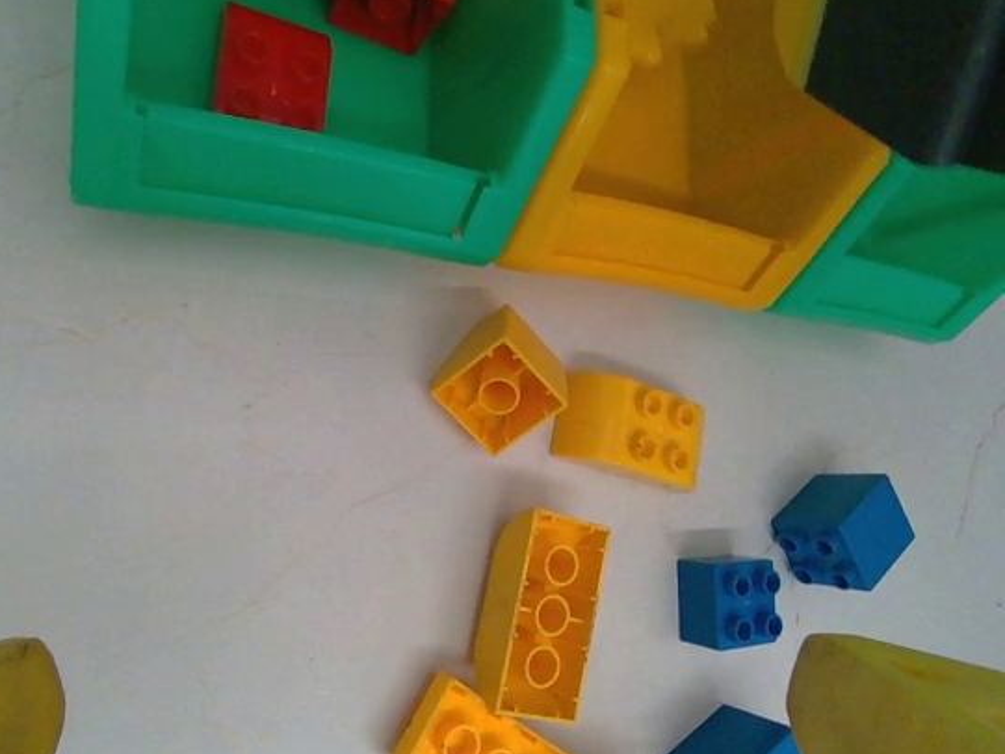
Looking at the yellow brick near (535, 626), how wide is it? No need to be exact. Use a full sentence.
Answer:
The span of the yellow brick near (535, 626) from edge to edge is 4 cm.
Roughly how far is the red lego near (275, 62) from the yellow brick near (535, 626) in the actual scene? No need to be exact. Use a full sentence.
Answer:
Measured in 3D, the distance from the red lego near (275, 62) to the yellow brick near (535, 626) is 19 cm.
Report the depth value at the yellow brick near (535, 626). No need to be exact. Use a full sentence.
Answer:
From the viewpoint of this photo, the yellow brick near (535, 626) is 23 cm away.
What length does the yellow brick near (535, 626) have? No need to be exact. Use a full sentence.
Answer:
The longest side of the yellow brick near (535, 626) is approximately 6 cm.
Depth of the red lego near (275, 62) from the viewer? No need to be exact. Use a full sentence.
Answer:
The range from the camera to the red lego near (275, 62) is 21 cm.
